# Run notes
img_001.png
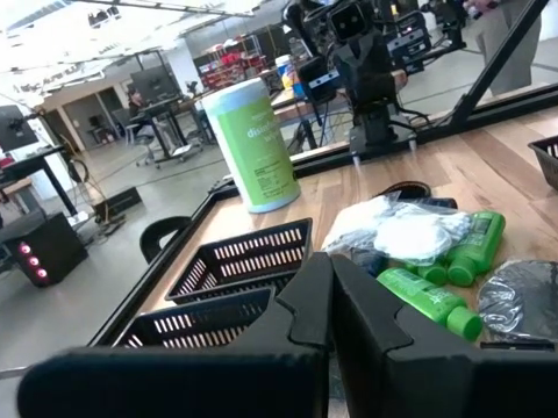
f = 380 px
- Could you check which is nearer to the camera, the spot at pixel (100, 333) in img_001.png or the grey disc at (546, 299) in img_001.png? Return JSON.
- {"answer": "grey disc at (546, 299) in img_001.png"}
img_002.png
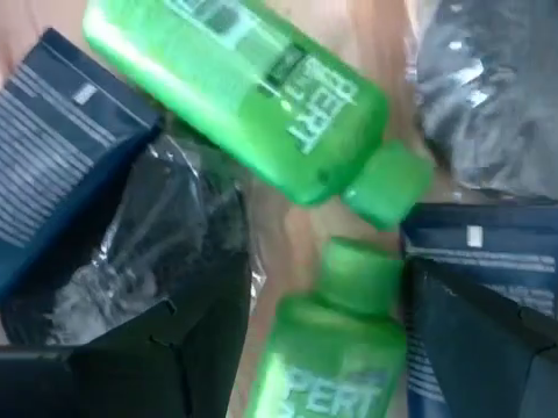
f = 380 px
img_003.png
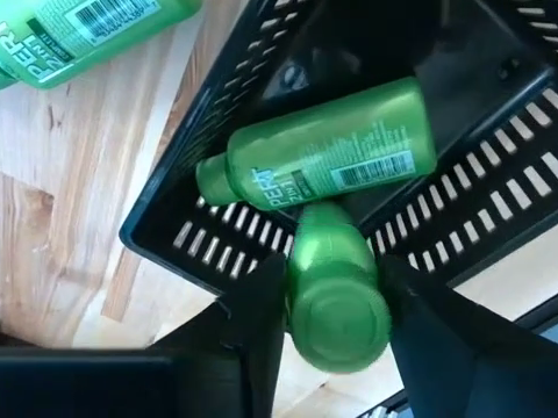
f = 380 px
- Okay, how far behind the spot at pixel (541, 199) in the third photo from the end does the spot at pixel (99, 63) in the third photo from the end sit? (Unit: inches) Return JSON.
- {"answer_in": 171.4}
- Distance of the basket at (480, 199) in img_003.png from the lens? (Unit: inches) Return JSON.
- {"answer_in": 5.4}
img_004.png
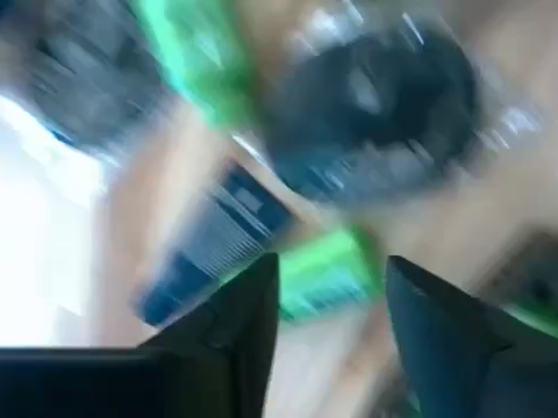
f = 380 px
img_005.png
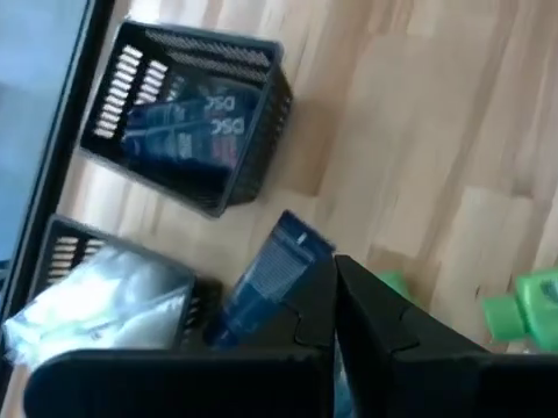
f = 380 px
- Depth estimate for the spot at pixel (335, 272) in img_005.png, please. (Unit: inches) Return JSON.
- {"answer_in": 3.6}
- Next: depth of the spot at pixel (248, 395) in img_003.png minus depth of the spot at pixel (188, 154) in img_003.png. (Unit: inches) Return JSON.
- {"answer_in": -2.7}
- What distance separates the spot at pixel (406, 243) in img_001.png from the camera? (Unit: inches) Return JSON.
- {"answer_in": 14.2}
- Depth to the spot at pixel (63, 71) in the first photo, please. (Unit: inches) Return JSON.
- {"answer_in": 184.7}
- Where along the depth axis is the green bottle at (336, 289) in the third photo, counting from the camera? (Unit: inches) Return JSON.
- {"answer_in": 3.2}
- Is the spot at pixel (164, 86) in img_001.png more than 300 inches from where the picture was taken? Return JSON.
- {"answer": false}
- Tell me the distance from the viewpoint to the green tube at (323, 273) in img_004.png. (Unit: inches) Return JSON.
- {"answer_in": 7.1}
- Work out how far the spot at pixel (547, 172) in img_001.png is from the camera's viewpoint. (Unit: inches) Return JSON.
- {"answer_in": 16.2}
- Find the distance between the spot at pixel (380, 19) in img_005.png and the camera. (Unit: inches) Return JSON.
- {"answer_in": 9.9}
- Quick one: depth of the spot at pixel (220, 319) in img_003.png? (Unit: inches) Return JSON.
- {"answer_in": 2.7}
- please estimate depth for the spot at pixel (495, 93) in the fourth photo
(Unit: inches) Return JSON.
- {"answer_in": 6.1}
